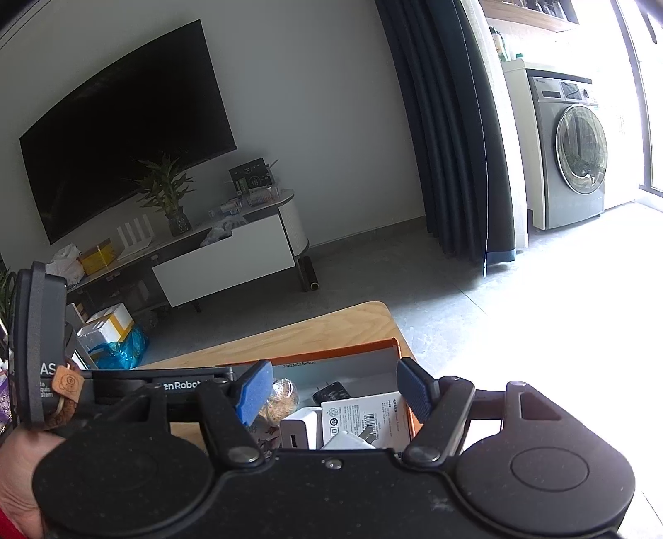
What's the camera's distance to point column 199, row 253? ~113.0 centimetres
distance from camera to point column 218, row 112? ~121.4 centimetres
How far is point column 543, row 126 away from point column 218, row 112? ~151.6 centimetres
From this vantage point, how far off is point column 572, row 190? ~113.4 centimetres
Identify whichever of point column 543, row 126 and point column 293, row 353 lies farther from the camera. Point column 543, row 126
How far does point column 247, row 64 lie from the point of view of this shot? ~115.7 centimetres
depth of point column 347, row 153 ~143.3 centimetres
